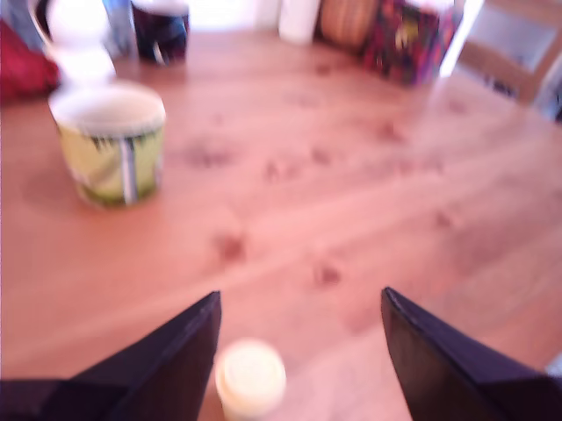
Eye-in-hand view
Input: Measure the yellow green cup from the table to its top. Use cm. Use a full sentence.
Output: As it sits, the yellow green cup is 8.0 centimeters tall.
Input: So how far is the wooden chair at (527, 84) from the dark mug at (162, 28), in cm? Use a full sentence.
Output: As the crow flies, the wooden chair at (527, 84) to the dark mug at (162, 28) is 73.9 centimeters.
